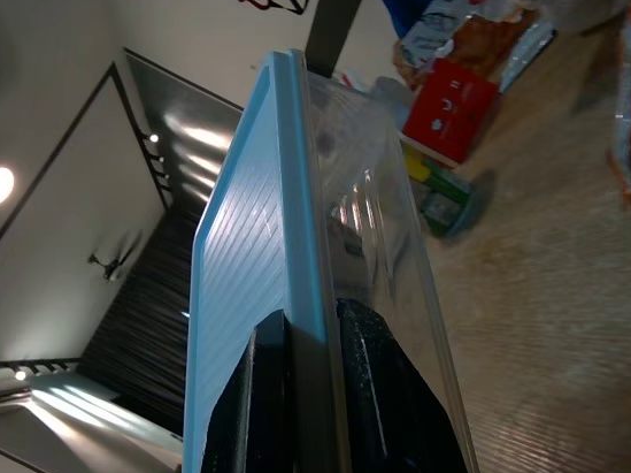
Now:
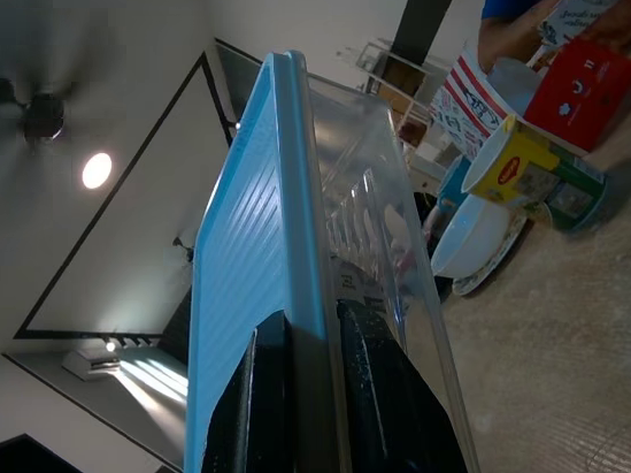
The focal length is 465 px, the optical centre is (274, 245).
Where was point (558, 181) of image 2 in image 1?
[429, 191]
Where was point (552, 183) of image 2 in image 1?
[424, 193]
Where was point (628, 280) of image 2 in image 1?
[484, 282]
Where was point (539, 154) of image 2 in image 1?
[413, 167]
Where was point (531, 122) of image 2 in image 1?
[410, 137]
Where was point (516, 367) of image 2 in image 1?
hidden
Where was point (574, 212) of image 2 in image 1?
[445, 220]
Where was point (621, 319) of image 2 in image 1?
[478, 318]
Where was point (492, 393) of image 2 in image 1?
hidden
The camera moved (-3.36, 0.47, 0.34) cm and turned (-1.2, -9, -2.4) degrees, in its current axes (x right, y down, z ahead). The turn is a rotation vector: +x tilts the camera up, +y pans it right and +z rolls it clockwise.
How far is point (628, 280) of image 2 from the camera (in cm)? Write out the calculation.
In image 1: (484, 282)
Lens distortion: small
With the camera's turn undone = (484, 282) rotated by (1.2, 9, 2.4) degrees = (577, 286)
Disparity in x = 577 − 628 = -51 px
Pixels from centre = 577 − 274 = 303 px
Depth = (focal length × move right − pixels from centre × move ahead) / disparity = (465 × (-3.36) − 303 × 0.34) / (-51) = (-1562.4 − 103.02) / (-51) = -1665.42 / (-51) = 32.7 cm
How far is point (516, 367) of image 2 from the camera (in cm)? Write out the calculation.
In image 1: hidden, so can't triangulate
Depth ≈ 41.0 cm
